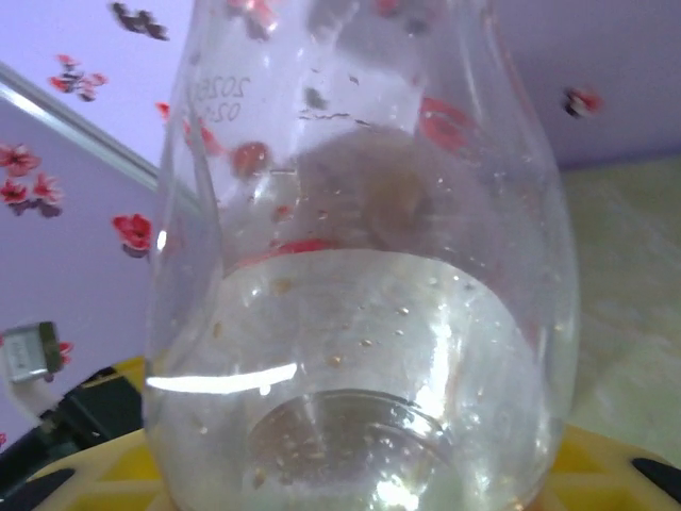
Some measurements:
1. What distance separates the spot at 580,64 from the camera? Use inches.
16.5 in
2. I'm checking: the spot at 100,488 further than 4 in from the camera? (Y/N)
N
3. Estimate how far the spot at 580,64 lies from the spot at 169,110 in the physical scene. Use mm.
574 mm
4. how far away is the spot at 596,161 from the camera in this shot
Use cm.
52.4 cm
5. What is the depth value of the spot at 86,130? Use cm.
75.0 cm
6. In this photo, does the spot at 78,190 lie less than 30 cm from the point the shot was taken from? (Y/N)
N
